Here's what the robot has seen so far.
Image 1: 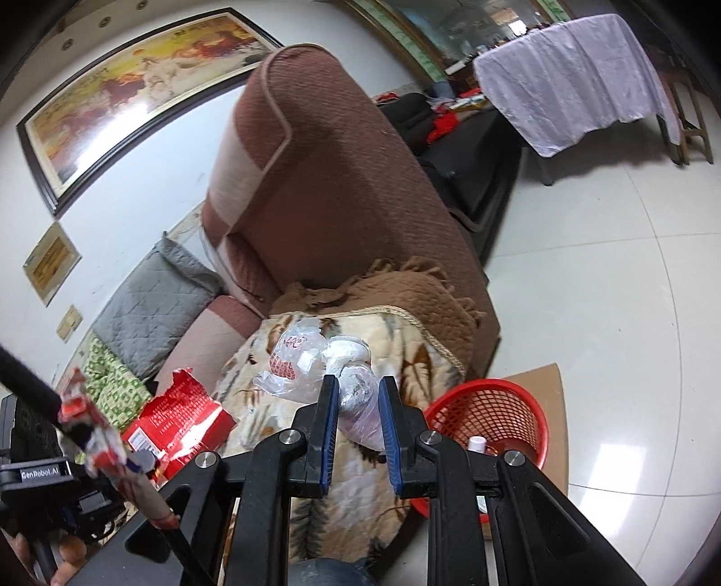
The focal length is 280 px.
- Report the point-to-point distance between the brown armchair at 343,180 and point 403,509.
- About 604 mm apart.
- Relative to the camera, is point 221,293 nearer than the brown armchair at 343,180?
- no
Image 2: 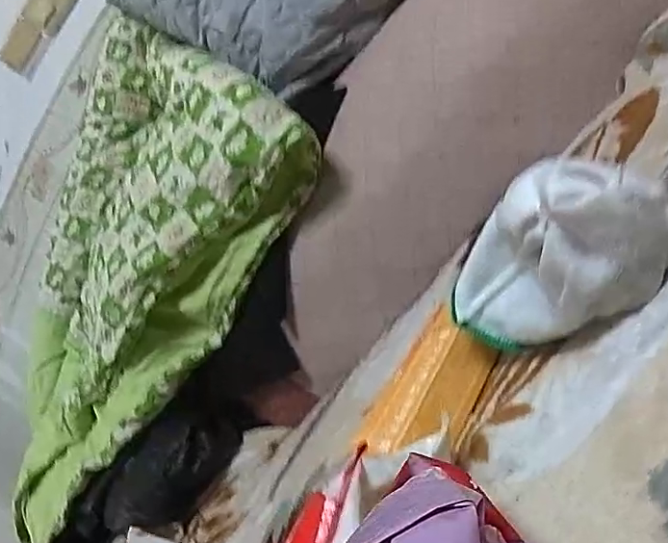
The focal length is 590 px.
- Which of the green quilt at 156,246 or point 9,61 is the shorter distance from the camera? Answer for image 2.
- It looks like the green quilt at 156,246 is nearer.
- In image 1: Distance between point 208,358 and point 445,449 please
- Close to 1036 mm.
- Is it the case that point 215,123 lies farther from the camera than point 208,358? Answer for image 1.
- yes
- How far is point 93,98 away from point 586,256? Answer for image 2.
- Estimated: 799 mm.
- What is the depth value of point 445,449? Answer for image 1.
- Point 445,449 sits about 72 mm away.
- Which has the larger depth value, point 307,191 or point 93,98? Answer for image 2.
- I'd go with point 93,98.
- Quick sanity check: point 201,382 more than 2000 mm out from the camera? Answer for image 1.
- no
